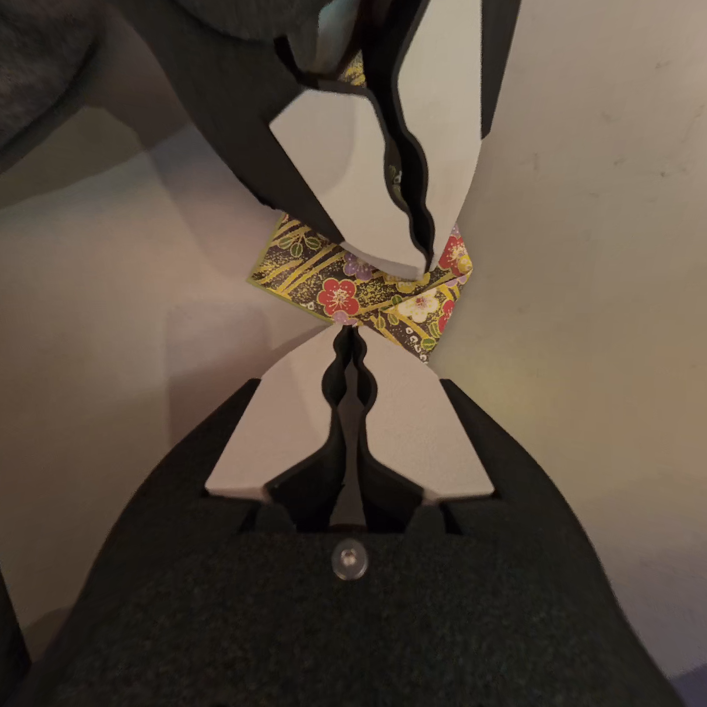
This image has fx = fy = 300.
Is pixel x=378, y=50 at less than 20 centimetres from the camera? Yes.
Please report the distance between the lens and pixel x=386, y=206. 10.2 centimetres.
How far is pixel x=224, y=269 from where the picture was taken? 15.3 centimetres.
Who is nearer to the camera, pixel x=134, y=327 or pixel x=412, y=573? Pixel x=412, y=573.
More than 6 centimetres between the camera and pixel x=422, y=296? Yes.
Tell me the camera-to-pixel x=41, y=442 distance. 15.0 centimetres.
